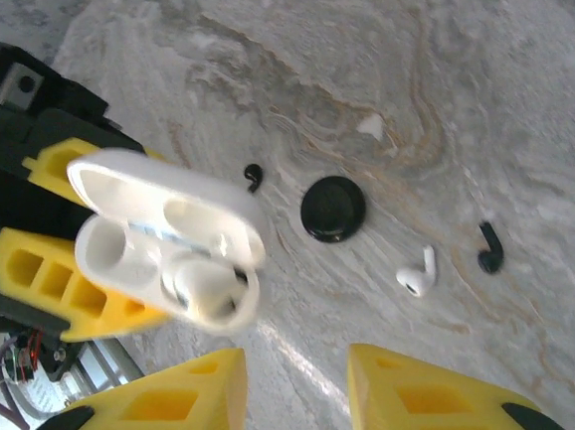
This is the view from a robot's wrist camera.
the case at (161, 242) camera distance ... 11.1 centimetres
distance from camera to the black earbud at (488, 247) ... 23.3 centimetres
the round black disc at (332, 208) distance to camera ... 27.3 centimetres
larger camera distance the spot at pixel (368, 108) or the spot at pixel (233, 218) ... the spot at pixel (368, 108)
